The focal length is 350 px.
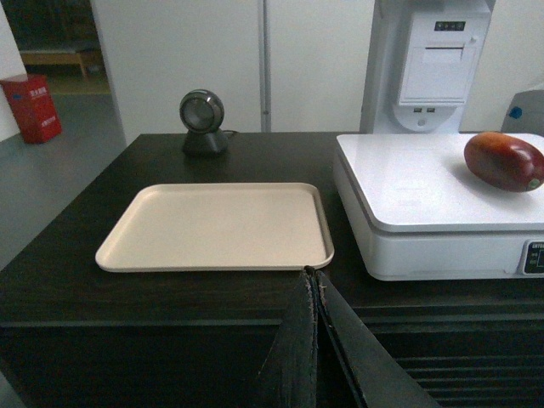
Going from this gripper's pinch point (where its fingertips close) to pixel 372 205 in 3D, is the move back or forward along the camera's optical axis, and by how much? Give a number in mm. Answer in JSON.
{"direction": "forward", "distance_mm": 278}

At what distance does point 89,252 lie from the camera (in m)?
0.452

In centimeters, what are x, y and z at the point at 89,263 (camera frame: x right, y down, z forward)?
(-24.3, 6.6, 43.2)

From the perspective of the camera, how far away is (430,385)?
41.8cm

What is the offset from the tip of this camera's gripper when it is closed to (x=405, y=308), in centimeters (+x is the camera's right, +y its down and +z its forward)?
(12.5, 8.1, 26.6)

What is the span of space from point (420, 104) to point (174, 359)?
0.550 m

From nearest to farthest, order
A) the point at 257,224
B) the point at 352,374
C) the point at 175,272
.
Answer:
the point at 352,374 < the point at 175,272 < the point at 257,224

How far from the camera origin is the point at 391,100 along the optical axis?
0.616m

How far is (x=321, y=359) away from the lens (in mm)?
85

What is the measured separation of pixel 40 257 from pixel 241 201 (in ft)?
0.947

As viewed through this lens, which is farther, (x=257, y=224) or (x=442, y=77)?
(x=442, y=77)

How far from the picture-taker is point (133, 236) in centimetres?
47.9

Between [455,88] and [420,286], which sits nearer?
[420,286]

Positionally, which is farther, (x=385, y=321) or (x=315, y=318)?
(x=385, y=321)

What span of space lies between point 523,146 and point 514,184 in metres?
0.047

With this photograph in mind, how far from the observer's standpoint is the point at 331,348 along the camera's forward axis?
7.7 centimetres

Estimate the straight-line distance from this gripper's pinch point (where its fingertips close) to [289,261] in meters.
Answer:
0.331

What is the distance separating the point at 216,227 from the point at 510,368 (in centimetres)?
41.5

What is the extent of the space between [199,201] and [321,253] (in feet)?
0.778

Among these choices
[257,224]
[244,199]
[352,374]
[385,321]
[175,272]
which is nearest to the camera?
[352,374]

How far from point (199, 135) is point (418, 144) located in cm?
43.3

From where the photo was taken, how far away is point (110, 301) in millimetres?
379

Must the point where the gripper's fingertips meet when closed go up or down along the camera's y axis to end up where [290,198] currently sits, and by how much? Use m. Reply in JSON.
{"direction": "up", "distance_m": 0.045}

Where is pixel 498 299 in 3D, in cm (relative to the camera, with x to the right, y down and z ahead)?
(23.9, 9.7, 37.3)

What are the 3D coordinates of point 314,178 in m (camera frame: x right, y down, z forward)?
(0.063, -0.061, 0.633)

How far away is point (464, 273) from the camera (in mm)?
369

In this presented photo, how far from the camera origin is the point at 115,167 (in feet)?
2.261
